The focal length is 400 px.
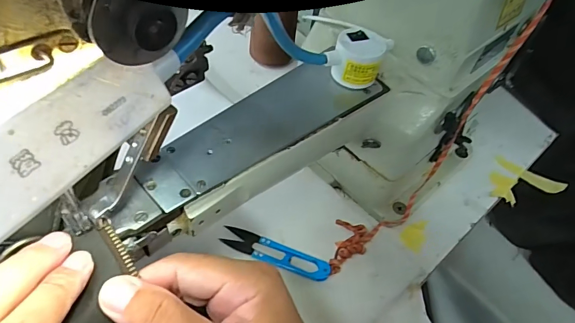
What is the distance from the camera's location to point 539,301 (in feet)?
1.928

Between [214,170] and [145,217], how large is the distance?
5.0 cm

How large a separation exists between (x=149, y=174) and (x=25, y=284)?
8.7 cm

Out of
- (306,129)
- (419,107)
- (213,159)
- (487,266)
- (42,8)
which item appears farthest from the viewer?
(487,266)

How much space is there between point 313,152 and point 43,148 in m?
0.208

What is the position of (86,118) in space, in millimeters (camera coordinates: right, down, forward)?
(-57, -12, 114)

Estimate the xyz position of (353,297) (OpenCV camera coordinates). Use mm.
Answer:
(55, 115, 340)

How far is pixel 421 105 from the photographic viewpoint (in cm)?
31.8

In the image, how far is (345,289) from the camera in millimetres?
343

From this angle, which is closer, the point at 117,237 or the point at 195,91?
the point at 117,237

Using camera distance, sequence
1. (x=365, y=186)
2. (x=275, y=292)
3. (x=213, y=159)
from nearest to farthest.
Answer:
(x=275, y=292)
(x=213, y=159)
(x=365, y=186)

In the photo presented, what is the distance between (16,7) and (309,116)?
20.6 cm

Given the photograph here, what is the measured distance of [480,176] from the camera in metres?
0.459

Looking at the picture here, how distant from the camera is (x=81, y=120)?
112 mm

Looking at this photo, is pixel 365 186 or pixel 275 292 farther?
pixel 365 186

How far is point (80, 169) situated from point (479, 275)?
0.617 m

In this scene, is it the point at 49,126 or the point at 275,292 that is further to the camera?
the point at 275,292

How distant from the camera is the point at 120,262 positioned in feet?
0.667

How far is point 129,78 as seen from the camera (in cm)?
12.4

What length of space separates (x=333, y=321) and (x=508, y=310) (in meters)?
0.385

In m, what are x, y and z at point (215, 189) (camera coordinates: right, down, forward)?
(-0.044, 0.017, 0.245)

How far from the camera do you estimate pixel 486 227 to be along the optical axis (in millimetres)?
647

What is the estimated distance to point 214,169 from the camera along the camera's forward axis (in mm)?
250
